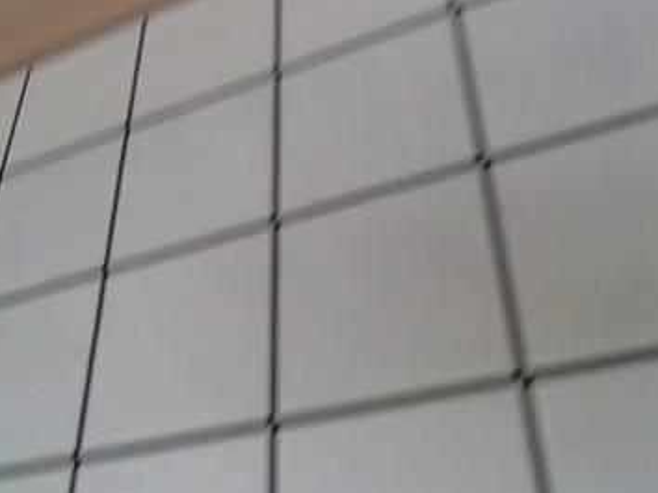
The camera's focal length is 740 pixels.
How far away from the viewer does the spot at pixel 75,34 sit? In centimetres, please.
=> Approx. 52.0 centimeters
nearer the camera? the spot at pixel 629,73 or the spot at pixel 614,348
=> The spot at pixel 614,348
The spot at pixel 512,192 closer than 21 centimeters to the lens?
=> No
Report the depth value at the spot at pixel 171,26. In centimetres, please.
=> Approx. 47.3 centimeters
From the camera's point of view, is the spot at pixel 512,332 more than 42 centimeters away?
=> No
